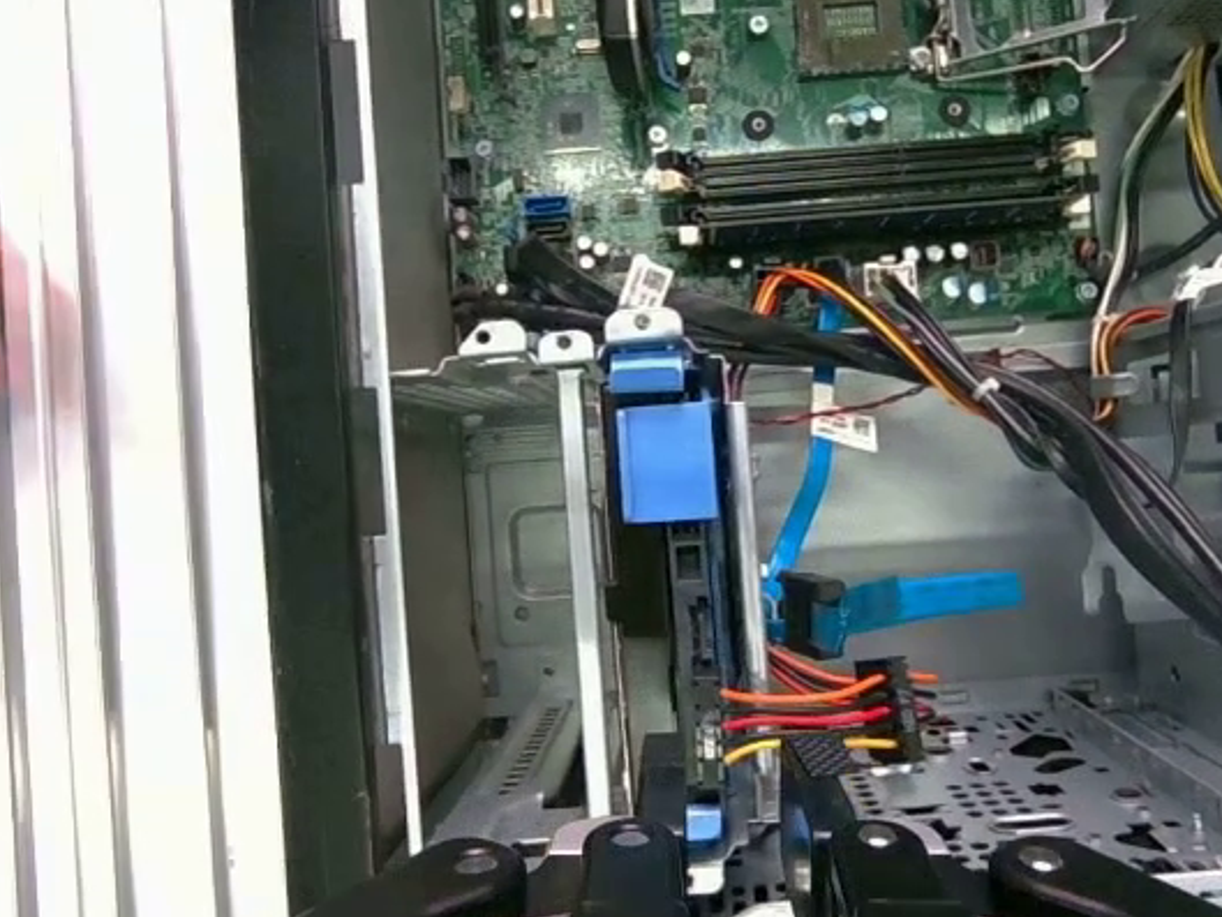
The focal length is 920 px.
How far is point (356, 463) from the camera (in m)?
0.193
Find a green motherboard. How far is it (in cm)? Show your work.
Location: (768, 121)
Edges: (444, 90), (1082, 90)
Span in pixels = 1082 - 444 = 638 px
Real span: about 24.2 cm
Depth = focal length * real span / span in pixels = 920 * 24.2 / 638 = 34.9 cm
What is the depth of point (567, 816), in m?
0.232
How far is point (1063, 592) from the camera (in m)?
0.356
